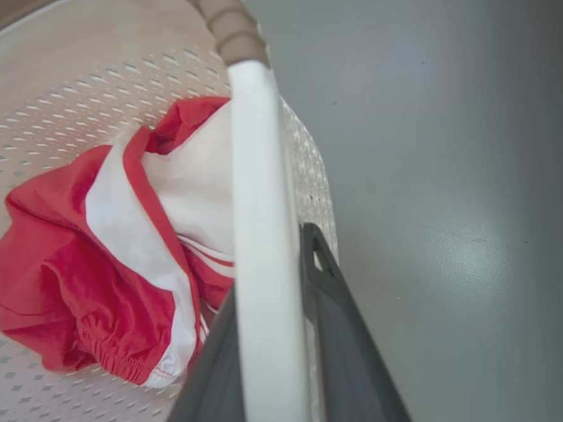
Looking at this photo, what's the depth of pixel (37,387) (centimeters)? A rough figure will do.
19 cm
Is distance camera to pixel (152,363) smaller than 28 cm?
yep
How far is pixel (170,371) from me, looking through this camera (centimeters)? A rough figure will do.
18 cm
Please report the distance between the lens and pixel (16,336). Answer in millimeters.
179 mm
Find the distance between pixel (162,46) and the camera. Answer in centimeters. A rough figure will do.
13 cm
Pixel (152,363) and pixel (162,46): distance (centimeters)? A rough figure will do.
16 cm
